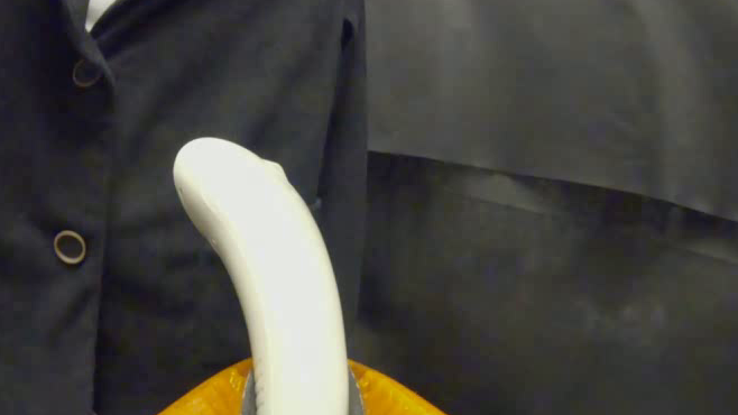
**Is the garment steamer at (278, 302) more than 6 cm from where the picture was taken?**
yes

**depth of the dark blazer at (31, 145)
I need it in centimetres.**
It's 13.7 cm away.

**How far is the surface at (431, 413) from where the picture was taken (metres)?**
Approximately 0.092 m.

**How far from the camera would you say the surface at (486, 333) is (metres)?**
0.478 m.

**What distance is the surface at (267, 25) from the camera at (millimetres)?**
That's 233 mm.

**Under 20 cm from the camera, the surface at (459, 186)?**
no

